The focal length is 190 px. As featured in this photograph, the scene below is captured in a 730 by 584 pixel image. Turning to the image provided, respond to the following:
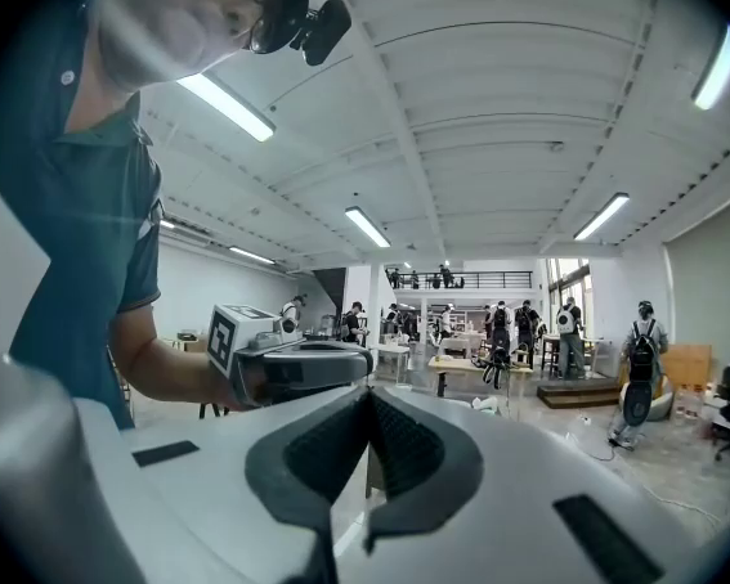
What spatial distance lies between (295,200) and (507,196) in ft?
9.071

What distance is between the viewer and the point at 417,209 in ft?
8.210

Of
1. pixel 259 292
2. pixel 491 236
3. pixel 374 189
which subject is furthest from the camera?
pixel 259 292

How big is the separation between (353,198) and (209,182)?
197.6 centimetres

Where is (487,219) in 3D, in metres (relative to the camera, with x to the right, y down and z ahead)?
(1.789, -1.079, 2.455)

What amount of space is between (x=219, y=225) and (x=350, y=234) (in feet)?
8.326

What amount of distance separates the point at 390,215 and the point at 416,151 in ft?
4.394

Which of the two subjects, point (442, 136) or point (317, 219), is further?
point (317, 219)

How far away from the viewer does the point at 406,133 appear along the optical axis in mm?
1203

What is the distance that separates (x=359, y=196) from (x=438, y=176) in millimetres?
1001

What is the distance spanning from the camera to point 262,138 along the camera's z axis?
1137 mm

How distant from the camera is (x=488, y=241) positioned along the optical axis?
3.134 metres

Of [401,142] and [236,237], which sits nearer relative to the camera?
[401,142]

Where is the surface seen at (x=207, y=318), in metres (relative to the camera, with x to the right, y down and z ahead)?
(-3.837, 0.634, 4.015)

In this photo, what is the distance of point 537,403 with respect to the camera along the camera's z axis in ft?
7.426

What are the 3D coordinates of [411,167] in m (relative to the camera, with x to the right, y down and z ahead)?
(0.413, -1.137, 1.565)

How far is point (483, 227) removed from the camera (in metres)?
2.693

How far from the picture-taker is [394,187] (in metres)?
2.097

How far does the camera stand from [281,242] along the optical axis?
414.3 cm

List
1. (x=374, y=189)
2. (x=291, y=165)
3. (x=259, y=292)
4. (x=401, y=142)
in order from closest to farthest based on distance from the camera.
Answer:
(x=401, y=142) → (x=291, y=165) → (x=374, y=189) → (x=259, y=292)

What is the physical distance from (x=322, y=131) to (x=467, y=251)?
319.2 centimetres

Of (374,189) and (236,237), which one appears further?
(236,237)

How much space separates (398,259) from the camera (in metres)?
4.050
